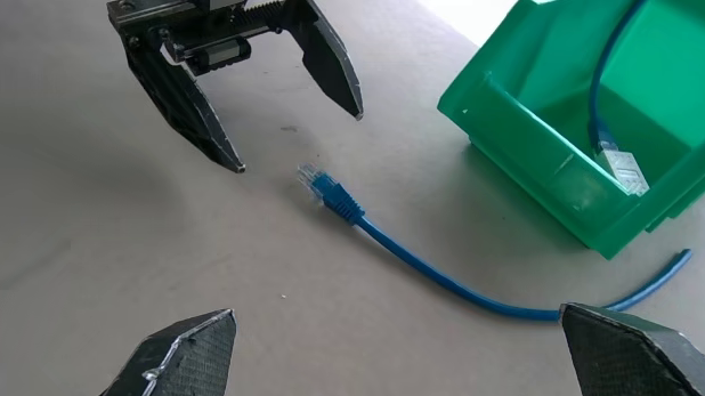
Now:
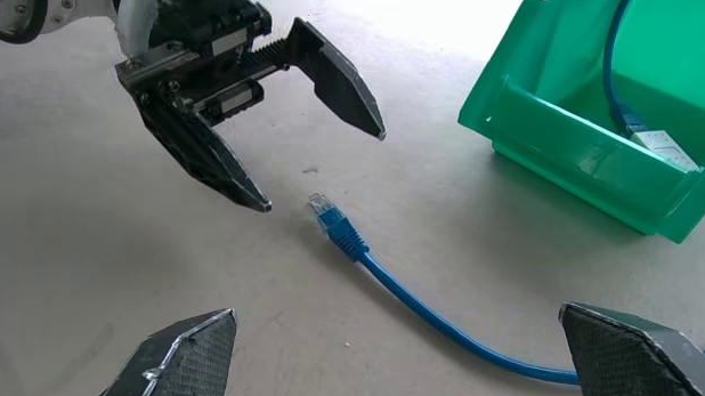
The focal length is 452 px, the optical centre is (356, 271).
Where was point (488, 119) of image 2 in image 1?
[465, 111]
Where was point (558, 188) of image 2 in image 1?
[520, 190]
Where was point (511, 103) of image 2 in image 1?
[489, 99]
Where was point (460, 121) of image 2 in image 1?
[439, 108]
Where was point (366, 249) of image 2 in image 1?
moved
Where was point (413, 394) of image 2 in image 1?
[336, 353]
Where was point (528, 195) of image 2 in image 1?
[490, 191]
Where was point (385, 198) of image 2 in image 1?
[353, 169]
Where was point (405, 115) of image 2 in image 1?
[393, 93]
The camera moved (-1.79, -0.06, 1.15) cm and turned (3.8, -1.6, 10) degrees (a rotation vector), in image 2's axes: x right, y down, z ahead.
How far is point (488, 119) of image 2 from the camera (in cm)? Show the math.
Match in image 1: (465, 111)
Lens distortion: small
Corrected for the turn = (465, 111) rotated by (-3.8, 1.6, -10) degrees = (449, 126)
Disparity in x = 449 − 488 = -39 px
Pixels from centre = 449 − 356 = 93 px
Depth = (focal length × move right − pixels from centre × move ahead) / disparity = (452 × (-1.79) − 93 × 1.15) / (-39) = (-809.08 − 106.95) / (-39) = -916.03 / (-39) = 23.5 cm
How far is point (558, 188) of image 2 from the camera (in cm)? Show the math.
Match in image 1: (520, 190)
Lens distortion: small
Corrected for the turn = (520, 190) rotated by (-3.8, 1.6, -10) degrees = (518, 192)
Disparity in x = 518 − 558 = -40 px
Pixels from centre = 518 − 356 = 162 px
Depth = (focal length × move right − pixels from centre × move ahead) / disparity = (452 × (-1.79) − 162 × 1.15) / (-40) = (-809.08 − 186.3) / (-40) = -995.38 / (-40) = 24.9 cm
